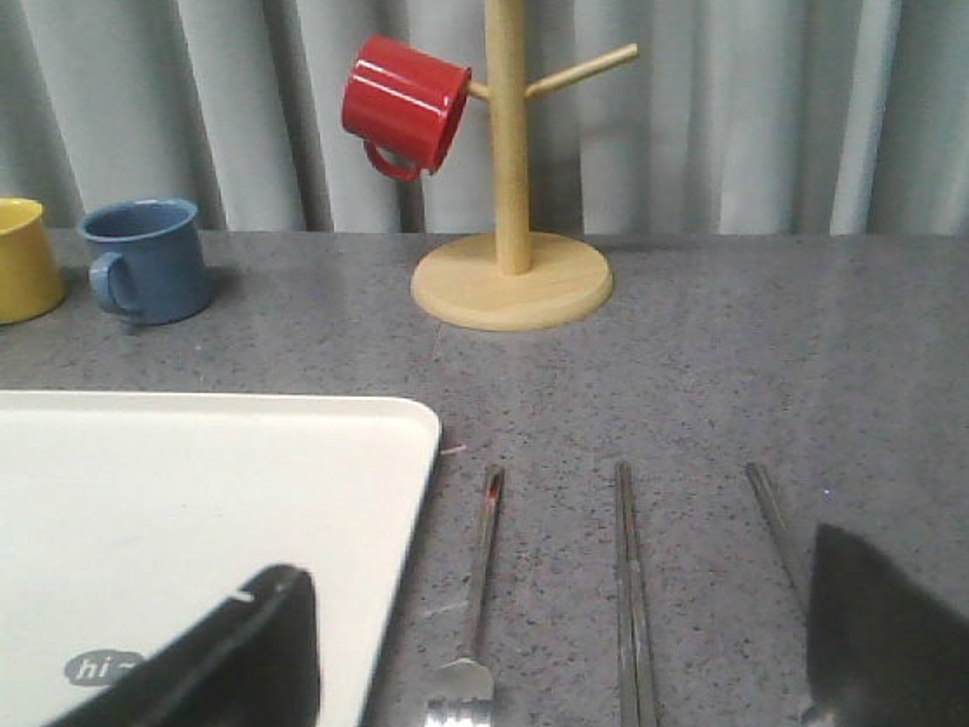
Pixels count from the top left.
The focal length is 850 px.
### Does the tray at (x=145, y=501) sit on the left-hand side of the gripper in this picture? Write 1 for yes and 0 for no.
1

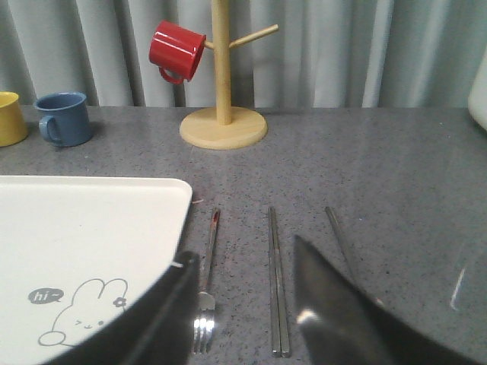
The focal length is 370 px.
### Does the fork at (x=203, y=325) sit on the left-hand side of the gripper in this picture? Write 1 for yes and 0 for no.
1

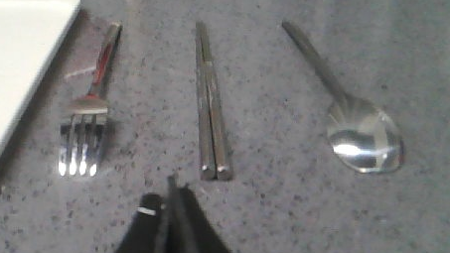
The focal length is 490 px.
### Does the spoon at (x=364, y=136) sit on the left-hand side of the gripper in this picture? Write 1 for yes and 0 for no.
0

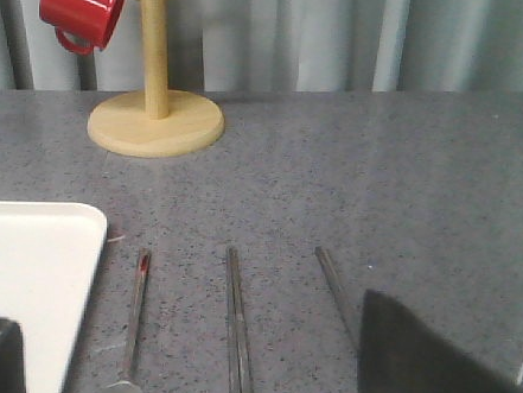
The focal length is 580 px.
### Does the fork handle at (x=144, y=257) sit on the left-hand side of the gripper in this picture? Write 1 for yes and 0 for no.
1

